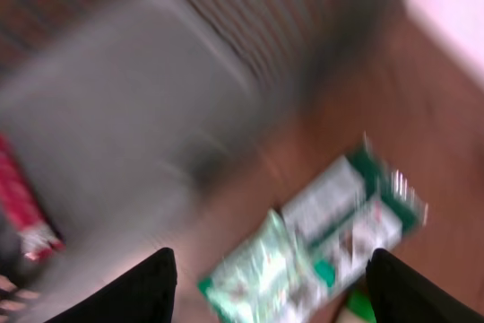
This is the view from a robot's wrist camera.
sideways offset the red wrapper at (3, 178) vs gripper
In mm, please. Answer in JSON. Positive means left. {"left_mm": 303}
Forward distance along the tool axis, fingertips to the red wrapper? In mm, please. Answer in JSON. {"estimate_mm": 215}
